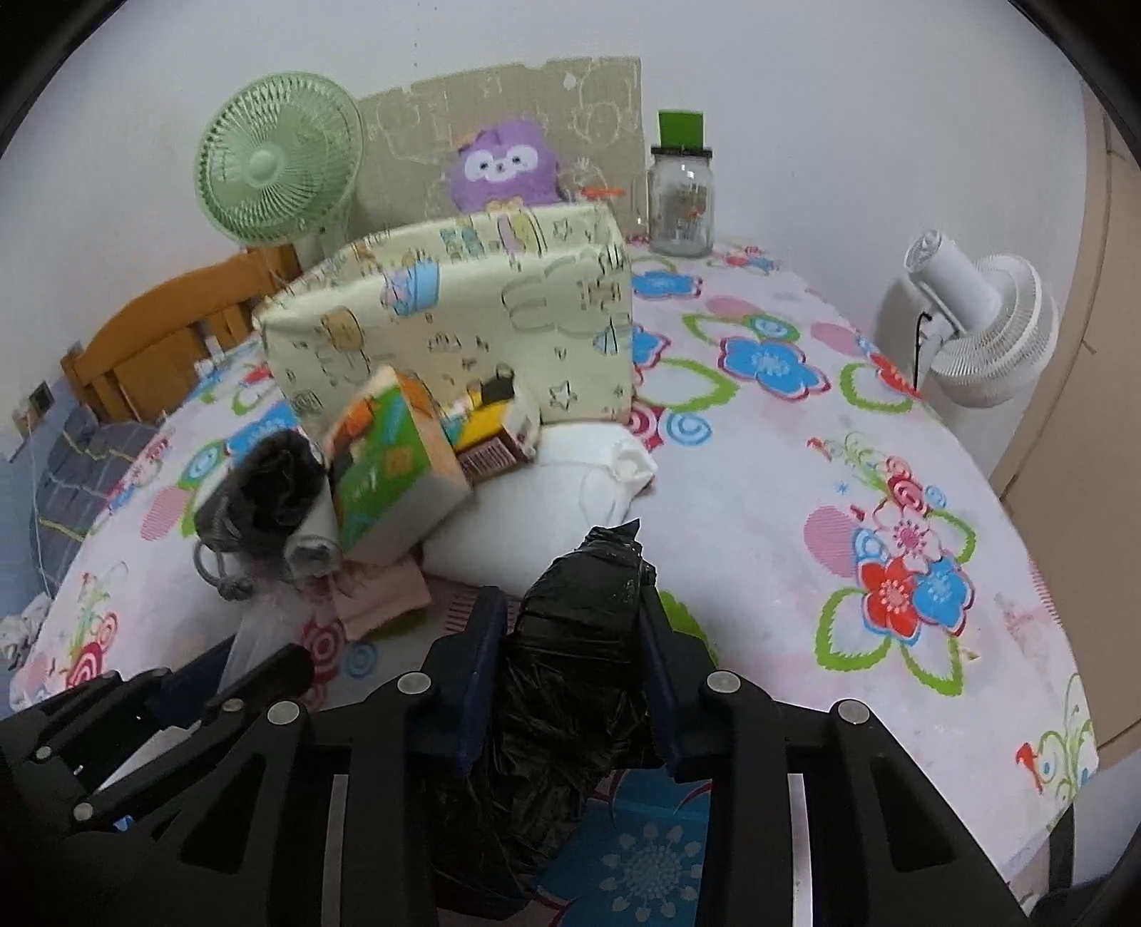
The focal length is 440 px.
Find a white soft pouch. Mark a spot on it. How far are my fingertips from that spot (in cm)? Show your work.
Where the fingertips would meet: pixel (571, 609), depth ≈ 12.9 cm
White soft pouch: pixel (543, 507), depth ≈ 16.9 cm
Forward = object depth − fingertip depth = 16.9 − 12.9 = 4.0 cm
Right of the fingertips ≈ -1.1 cm
Down from the fingertips ≈ -2.9 cm
Total distance = √(forward² + right² + down²) = √(4.0² + (-1.1)² + (-2.9)²) = 5.1 cm
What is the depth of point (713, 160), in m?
0.47
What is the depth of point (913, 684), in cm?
11.8
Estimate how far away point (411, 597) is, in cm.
16.1
